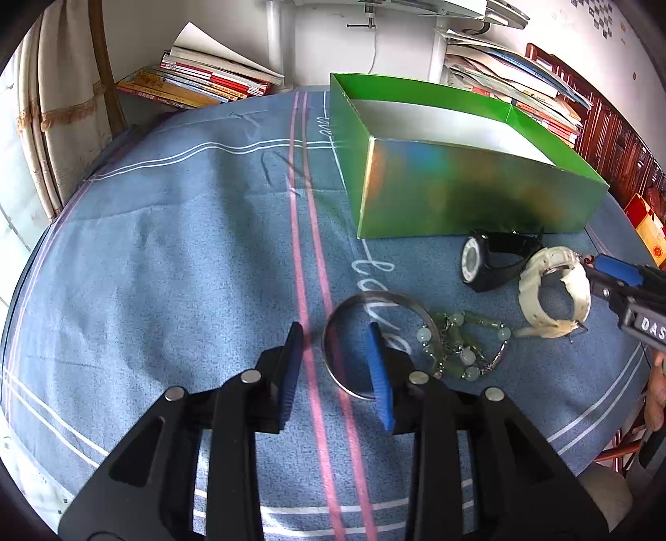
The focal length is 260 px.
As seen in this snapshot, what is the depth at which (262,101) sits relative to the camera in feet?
1.146

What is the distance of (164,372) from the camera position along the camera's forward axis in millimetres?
110

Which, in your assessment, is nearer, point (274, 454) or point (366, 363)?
point (274, 454)

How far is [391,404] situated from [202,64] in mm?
491

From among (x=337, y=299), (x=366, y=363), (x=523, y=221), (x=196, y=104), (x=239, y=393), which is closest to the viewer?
(x=239, y=393)

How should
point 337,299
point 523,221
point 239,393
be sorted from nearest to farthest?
point 239,393 < point 337,299 < point 523,221

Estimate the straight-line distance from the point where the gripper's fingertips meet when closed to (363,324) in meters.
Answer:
0.017

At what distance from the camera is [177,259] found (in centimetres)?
15.9

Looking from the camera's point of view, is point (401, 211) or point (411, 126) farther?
point (411, 126)

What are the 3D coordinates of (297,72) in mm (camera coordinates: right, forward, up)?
(-81, 462, 439)

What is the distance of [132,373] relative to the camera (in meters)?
0.104

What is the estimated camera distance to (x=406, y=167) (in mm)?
125

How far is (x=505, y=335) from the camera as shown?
0.127 m

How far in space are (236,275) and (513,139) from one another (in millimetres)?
401

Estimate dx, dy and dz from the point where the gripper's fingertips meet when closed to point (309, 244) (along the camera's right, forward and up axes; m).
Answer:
(-0.015, 0.039, 0.048)

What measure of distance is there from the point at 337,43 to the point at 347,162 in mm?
471

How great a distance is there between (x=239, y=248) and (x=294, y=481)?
14.3cm

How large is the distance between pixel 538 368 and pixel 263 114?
0.426 metres

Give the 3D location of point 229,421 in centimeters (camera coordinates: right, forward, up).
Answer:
(-2.8, 5.6, -4.3)

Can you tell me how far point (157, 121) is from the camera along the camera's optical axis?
0.361m

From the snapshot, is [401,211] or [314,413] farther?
[401,211]

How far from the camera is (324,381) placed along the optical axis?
0.375 feet

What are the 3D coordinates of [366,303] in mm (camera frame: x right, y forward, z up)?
(19, 143, -22)

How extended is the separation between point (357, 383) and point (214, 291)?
0.097 meters

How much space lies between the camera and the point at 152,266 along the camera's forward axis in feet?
0.509

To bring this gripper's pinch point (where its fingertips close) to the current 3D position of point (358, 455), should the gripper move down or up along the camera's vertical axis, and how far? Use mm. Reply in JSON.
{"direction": "down", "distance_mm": 51}

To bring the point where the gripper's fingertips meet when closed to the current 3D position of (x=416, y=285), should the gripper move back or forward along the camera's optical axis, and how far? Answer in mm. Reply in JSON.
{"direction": "forward", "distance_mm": 20}
